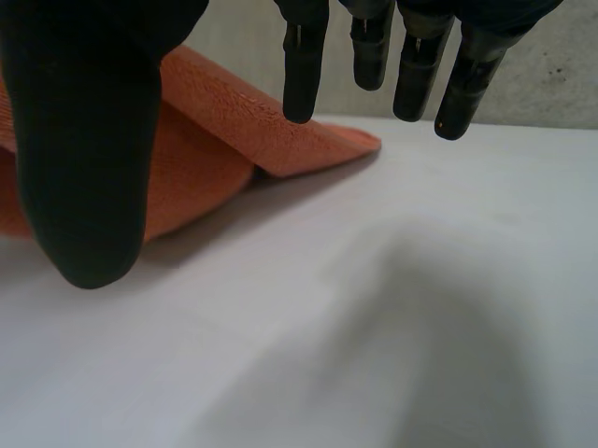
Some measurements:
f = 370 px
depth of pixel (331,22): 63.9 cm
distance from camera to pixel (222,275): 24.3 cm
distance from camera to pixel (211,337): 19.8 cm
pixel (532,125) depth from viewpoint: 53.7 cm
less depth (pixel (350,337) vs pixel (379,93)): Pixel (350,337)
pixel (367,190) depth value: 35.1 cm
